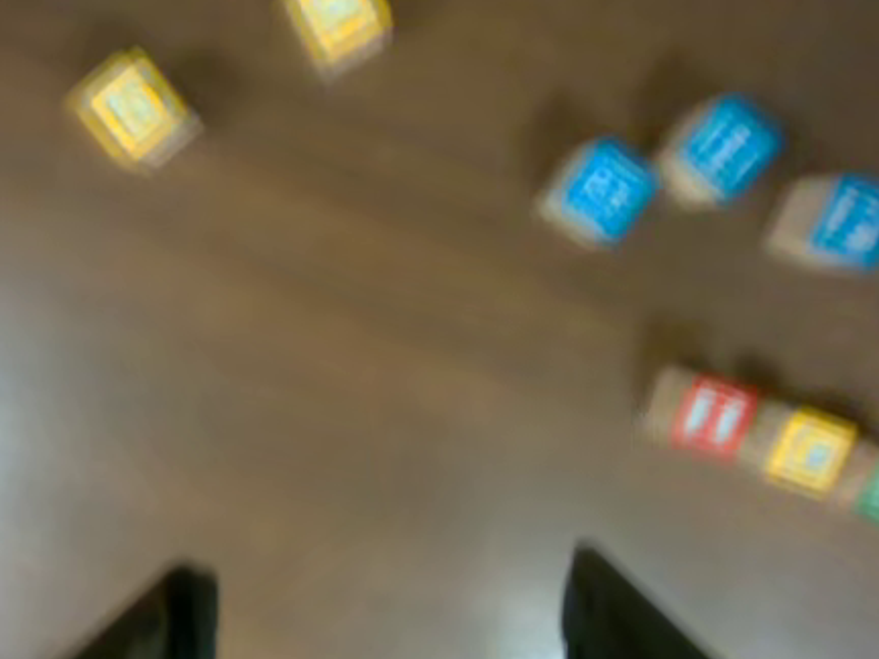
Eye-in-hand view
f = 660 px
Would a block dropped immediately to the image-left of the cube at (595, 200) crowd the space between the cube at (595, 200) and the block at (839, 218)?
A. no
B. yes

A. no

Assuming grippers parked at each side edge of the image and the closer one picks things up, will the left gripper pick up the cube at (595, 200)?
A. no
B. yes

A. no

Because of the block at (839, 218), which side of the frame is the risky lane, right or left?
A. right
B. left

A. right

